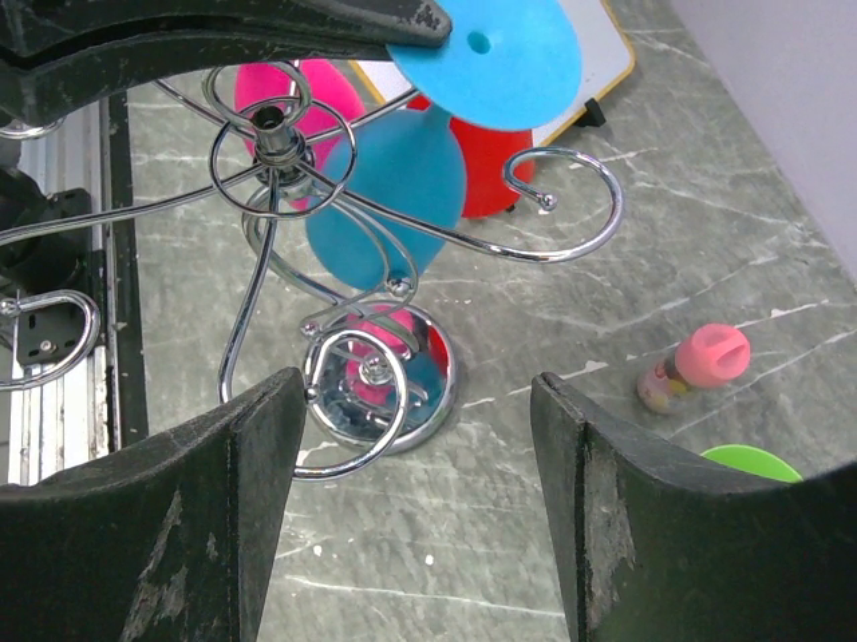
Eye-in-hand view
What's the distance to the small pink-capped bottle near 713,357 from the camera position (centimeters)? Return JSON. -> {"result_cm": 36.4}
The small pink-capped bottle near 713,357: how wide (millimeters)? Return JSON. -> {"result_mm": 36}
